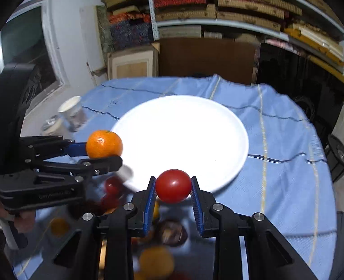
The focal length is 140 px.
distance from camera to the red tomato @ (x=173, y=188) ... 0.10 meters
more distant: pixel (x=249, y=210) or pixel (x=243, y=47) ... Pixel (x=243, y=47)
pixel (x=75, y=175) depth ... 0.09 meters
